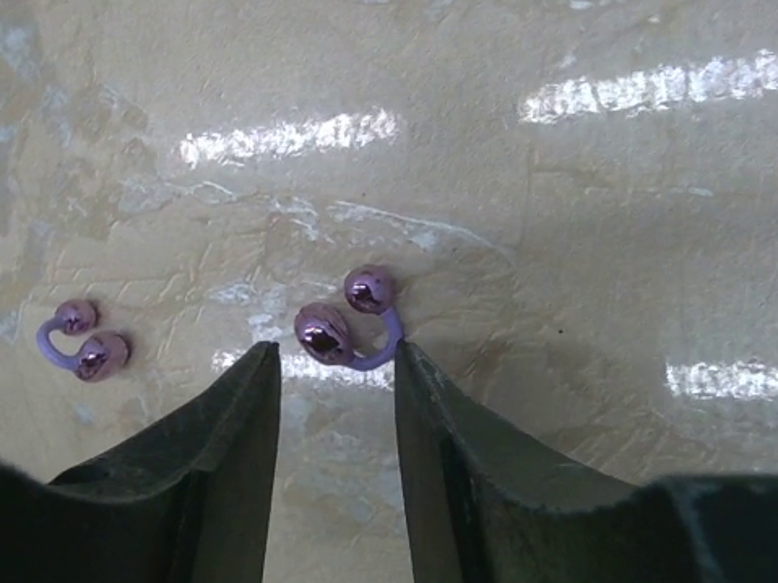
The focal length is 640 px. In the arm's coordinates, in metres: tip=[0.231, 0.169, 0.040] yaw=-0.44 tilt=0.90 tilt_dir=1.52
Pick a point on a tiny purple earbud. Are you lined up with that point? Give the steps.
Tiny purple earbud: at (103, 354)
Where the gripper would land if lowered straight down: (379, 339)
Offset right in the image ≈ -0.089 m
Offset up in the image ≈ -0.010 m
Image right, in the arm's axes = (cos(yaw), sin(yaw)) = (cos(-0.44), sin(-0.44)) = (0.905, -0.426)
Image up, in the arm's axes = (-sin(yaw), cos(yaw)) = (0.426, 0.905)
Move = offset right × image right + offset up × image up = -0.089 × (0.905, -0.426) + (-0.010) × (0.426, 0.905) = (-0.085, 0.029) m
New position = tip + move = (0.231, 0.169) + (-0.085, 0.029) = (0.146, 0.198) m
Distance to move = √((-0.085)² + 0.029²) = 0.090 m
Lined up (within 0.02 m)? 0.090 ≥ 0.02, so no
